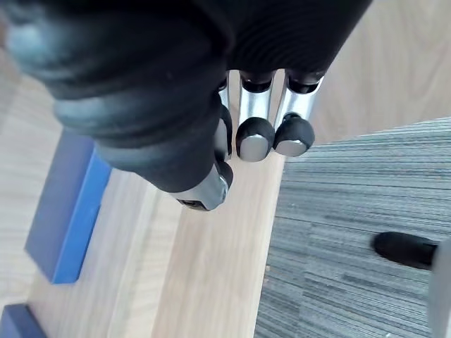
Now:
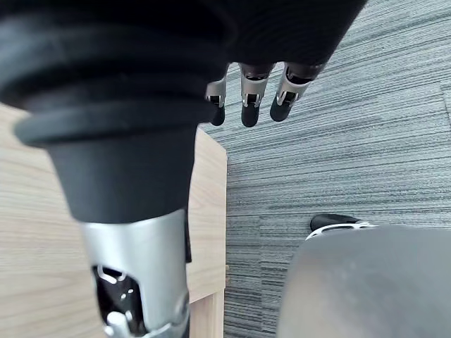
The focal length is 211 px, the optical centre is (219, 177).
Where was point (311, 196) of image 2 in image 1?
[379, 212]
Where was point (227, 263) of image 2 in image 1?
[268, 264]
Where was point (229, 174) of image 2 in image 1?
[285, 173]
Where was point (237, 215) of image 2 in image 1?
[286, 217]
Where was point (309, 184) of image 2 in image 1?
[380, 199]
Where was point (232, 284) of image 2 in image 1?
[270, 286]
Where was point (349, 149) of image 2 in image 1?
[440, 166]
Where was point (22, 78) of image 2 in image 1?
moved
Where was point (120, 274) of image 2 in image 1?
moved
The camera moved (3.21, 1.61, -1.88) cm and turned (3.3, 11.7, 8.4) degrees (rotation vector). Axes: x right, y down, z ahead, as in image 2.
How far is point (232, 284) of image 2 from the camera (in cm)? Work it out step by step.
In image 1: (270, 286)
Lens distortion: small
Without the rotation = (270, 286) rotated by (-3.3, -11.7, -8.4) degrees = (243, 292)
Shift in x = 243 - 232 = 11 px
Pixels from centre = 243 - 219 = 24 px
Depth = (focal length * move right - pixels from centre * move ahead) / shift = (211 * 3.21 - 24 * (-1.88)) / 11 = (677.31 - (-45.12)) / 11 = 722.43 / 11 = 65.7 cm
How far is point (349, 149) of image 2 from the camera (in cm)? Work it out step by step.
In image 1: (440, 166)
Lens distortion: too large to triangulate
Estimated depth ~ 57.9 cm
